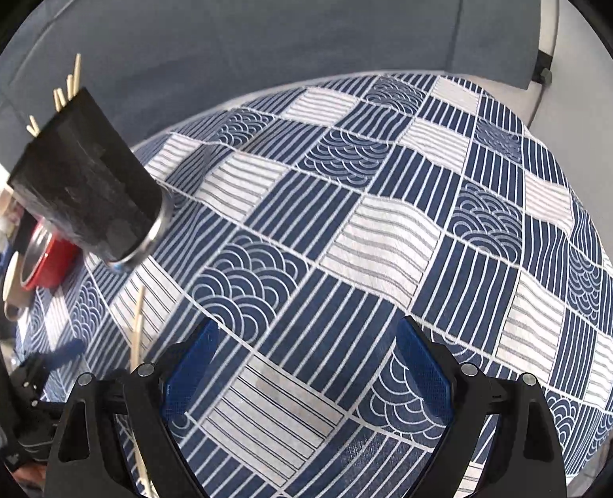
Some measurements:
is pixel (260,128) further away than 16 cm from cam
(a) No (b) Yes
b
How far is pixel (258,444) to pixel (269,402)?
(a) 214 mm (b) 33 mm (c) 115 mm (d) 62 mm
b
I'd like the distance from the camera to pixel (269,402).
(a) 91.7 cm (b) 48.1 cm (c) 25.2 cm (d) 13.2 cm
d
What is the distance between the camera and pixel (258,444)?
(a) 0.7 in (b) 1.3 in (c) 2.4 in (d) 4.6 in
d
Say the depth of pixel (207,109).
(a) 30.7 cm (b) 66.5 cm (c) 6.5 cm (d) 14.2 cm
a
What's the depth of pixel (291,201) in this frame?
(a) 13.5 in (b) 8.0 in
b
